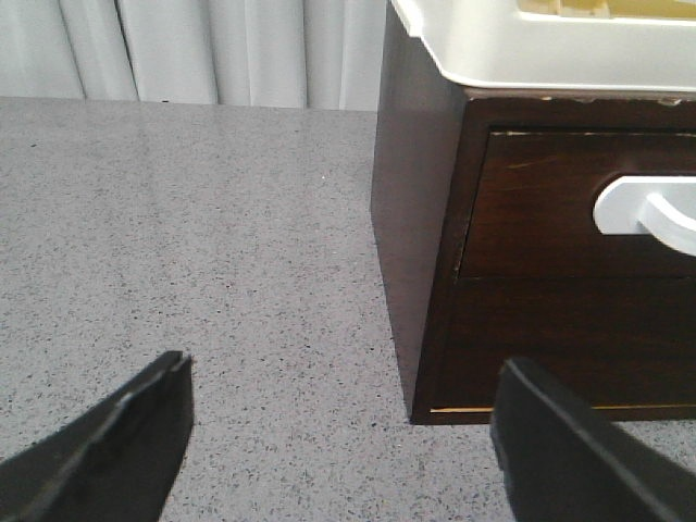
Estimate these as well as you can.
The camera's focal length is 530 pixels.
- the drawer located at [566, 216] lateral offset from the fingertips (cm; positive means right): +10.3
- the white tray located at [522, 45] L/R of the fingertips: right
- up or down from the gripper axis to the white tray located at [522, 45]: up
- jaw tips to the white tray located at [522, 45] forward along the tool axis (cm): 12.5
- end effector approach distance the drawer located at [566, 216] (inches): 5.4
